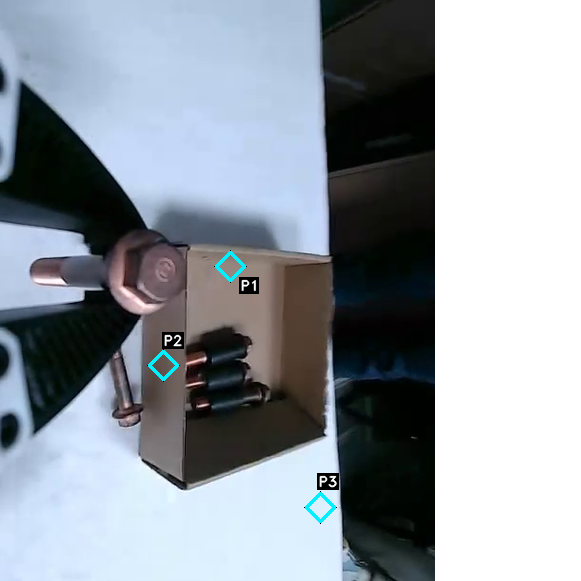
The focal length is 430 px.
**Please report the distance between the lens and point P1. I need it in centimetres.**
Approximately 34.6 cm.

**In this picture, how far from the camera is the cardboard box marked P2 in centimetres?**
I'd say 27.8 cm.

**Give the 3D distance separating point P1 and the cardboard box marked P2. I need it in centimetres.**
Estimated: 10.6 cm.

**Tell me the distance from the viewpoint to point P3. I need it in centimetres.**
That's 44.0 cm.

